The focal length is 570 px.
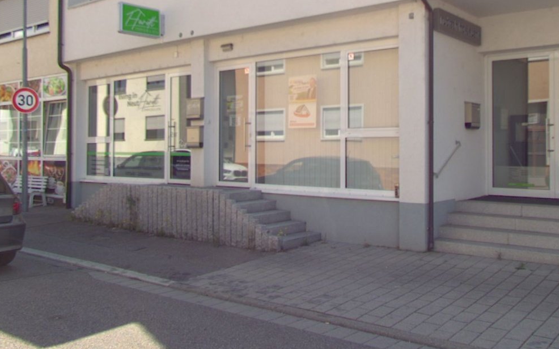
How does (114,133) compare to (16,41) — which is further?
(16,41)

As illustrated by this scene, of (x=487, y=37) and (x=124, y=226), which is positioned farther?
(x=124, y=226)

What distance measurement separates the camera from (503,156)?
10.2 metres

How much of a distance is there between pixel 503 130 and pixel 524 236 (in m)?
3.30

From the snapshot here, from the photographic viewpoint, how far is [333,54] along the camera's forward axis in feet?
29.6

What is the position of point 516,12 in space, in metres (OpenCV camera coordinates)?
(3.74, -2.48, 8.64)

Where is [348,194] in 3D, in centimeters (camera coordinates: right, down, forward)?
(110, 29, 888)

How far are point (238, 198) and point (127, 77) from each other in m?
4.79

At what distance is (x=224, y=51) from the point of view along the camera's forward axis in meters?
10.3

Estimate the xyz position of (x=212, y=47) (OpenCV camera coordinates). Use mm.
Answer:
(-1255, -2338, 10567)

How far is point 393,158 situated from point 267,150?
2607mm

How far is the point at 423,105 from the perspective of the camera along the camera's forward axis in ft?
25.4

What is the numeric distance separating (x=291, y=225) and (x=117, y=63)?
5.92 m

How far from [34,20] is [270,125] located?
848 cm

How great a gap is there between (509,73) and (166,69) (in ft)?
22.1

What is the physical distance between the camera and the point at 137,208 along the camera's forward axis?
10376 mm

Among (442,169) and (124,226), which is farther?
(124,226)

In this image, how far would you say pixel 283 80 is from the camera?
10.1 metres

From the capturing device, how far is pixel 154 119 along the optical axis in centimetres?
3154

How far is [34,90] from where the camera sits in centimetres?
1501

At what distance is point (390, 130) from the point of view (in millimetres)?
8361

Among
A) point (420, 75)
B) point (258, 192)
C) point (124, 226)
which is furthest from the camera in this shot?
point (124, 226)

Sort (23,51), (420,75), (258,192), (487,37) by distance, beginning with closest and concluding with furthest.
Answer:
(420,75) < (487,37) < (258,192) < (23,51)
